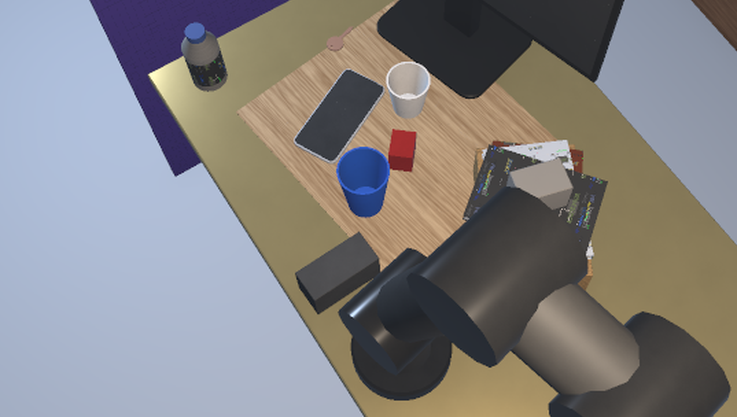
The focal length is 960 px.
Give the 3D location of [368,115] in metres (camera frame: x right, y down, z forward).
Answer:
(0.000, -0.147, 1.508)

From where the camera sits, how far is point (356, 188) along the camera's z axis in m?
1.453

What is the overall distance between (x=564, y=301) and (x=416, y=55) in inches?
32.34

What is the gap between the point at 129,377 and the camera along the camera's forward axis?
2099 millimetres

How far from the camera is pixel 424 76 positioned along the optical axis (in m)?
1.464

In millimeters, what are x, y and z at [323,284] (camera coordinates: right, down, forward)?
(-63, 105, 1332)

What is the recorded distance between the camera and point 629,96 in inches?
92.63

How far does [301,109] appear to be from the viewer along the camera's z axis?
4.995ft

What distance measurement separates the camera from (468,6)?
148.7cm

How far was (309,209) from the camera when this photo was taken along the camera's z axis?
57.08 inches

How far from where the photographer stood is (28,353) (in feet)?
6.988

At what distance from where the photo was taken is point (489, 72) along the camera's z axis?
152.9 centimetres

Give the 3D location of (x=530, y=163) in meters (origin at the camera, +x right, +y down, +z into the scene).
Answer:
(0.229, -0.063, 1.345)

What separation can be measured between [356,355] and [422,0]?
2.046 ft
